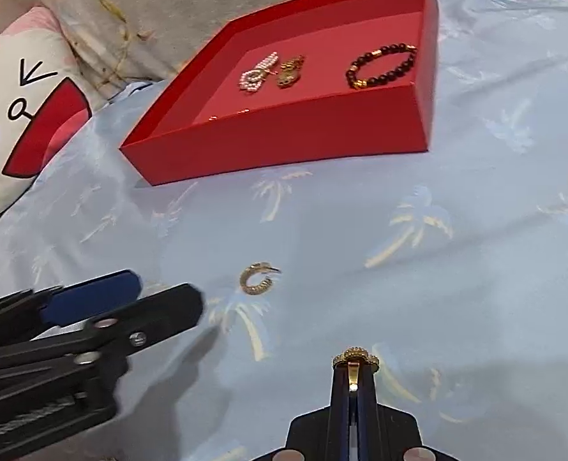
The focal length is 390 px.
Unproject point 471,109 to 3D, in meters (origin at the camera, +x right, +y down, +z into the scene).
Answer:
(0.125, -0.087, 0.242)

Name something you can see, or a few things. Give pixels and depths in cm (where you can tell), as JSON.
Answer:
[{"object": "gold ring", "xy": [355, 356]}, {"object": "red tray", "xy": [287, 143], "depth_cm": 25.7}, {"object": "cloth", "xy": [543, 271], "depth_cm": 14.0}]

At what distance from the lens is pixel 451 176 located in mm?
206

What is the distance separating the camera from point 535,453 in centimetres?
9.3

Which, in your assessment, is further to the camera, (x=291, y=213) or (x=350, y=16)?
(x=350, y=16)

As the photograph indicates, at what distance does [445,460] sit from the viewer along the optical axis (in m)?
0.066

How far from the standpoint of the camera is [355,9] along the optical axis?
0.384m

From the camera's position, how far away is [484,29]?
304mm

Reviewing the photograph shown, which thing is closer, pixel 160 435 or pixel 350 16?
pixel 160 435

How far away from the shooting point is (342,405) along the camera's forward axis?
95 millimetres

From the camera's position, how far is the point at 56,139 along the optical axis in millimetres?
575

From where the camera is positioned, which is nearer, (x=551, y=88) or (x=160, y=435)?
(x=160, y=435)

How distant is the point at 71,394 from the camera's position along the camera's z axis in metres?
0.099

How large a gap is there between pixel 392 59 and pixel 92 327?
305mm

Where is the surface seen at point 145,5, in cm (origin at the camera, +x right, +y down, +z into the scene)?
(-23.0, -35.5, 52.3)

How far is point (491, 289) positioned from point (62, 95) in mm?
688

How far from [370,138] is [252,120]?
76 mm

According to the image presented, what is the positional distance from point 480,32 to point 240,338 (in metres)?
0.334
